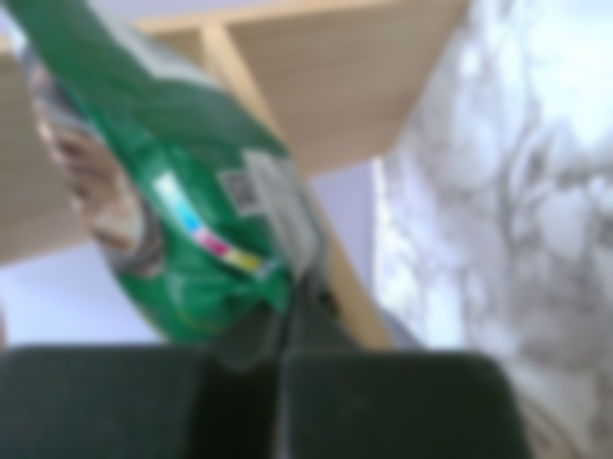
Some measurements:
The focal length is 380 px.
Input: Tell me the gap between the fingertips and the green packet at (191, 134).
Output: approx 6.7 cm
